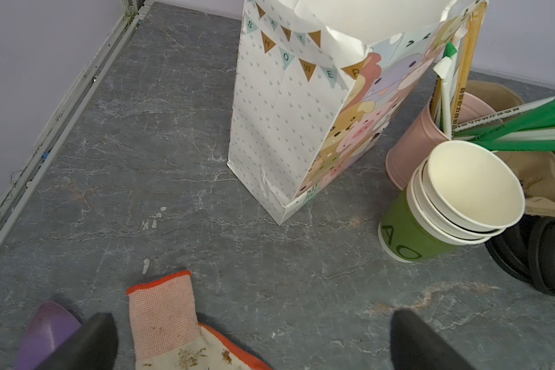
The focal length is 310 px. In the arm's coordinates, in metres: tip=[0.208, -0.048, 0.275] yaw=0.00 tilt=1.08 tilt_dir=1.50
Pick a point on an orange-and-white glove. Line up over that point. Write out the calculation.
Orange-and-white glove: at (190, 363)
Spot straight below the gripper: (213, 368)
Offset right in the picture ≈ -0.022 m
Offset up in the picture ≈ 0.004 m
Picture right, in the arm's axes = (cos(yaw), sin(yaw)) = (cos(0.00), sin(0.00)) = (1.000, 0.000)
Picture up, in the arm's axes = (-sin(yaw), cos(yaw)) = (0.000, 1.000)
Move = offset right × picture right + offset up × picture up = -0.022 × (1.000, 0.000) + 0.004 × (0.000, 1.000) = (-0.022, 0.004) m
Target = tip + move = (0.208, -0.048) + (-0.022, 0.004) = (0.186, -0.044) m
Length of the move = √((-0.022)² + 0.004²) = 0.022 m
Lined up to begin with (within 0.02 m)? 0.022 ≥ 0.02, so no
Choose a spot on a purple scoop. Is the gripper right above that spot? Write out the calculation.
Purple scoop: at (53, 325)
Spot straight below the gripper: (213, 368)
Offset right in the picture ≈ -0.162 m
Offset up in the picture ≈ 0.034 m
Picture right, in the arm's axes = (cos(yaw), sin(yaw)) = (cos(0.00), sin(0.00)) = (1.000, 0.000)
Picture up, in the arm's axes = (-sin(yaw), cos(yaw)) = (0.000, 1.000)
Move = offset right × picture right + offset up × picture up = -0.162 × (1.000, 0.000) + 0.034 × (0.000, 1.000) = (-0.162, 0.034) m
Target = tip + move = (0.208, -0.048) + (-0.162, 0.034) = (0.046, -0.014) m
Length of the move = √((-0.162)² + 0.034²) = 0.166 m
Lined up (within 0.02 m)? 0.166 ≥ 0.02, so no
